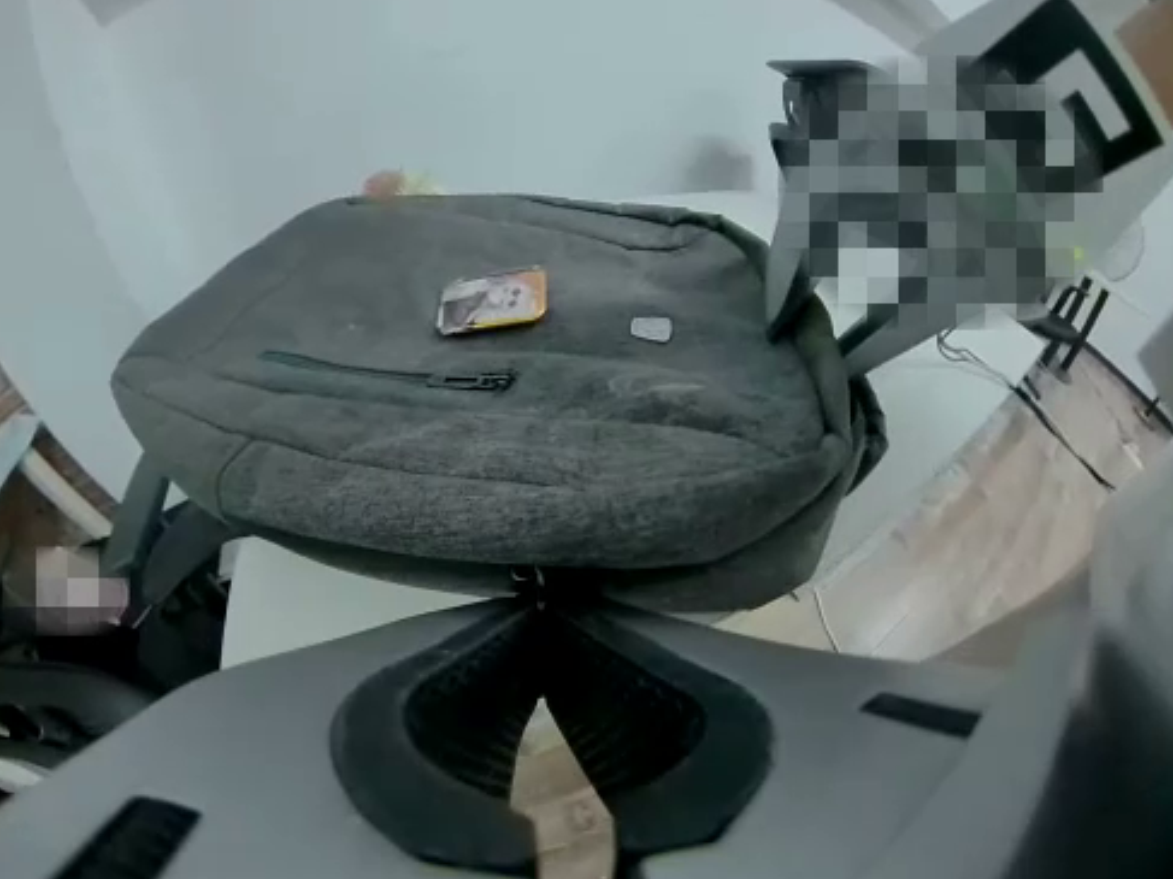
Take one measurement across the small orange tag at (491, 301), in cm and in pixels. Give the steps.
Real size ≈ 6.6 cm
Opposite edges: (436, 310), (546, 294)
Size in the image = √((546 − 436)² + (310 − 294)²) = 111 px
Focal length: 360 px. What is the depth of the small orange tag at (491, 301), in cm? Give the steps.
Distance from the camera = focal length × real size ÷ size in the image = 360 × 6.6 ÷ 111 = 21.4 cm
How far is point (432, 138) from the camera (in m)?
0.549
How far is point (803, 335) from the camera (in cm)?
16.1
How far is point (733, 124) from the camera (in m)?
0.682
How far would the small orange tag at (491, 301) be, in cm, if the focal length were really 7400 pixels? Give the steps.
Distance from the camera = focal length × real size ÷ size in the image = 7400 × 6.6 ÷ 111 = 440.0 cm
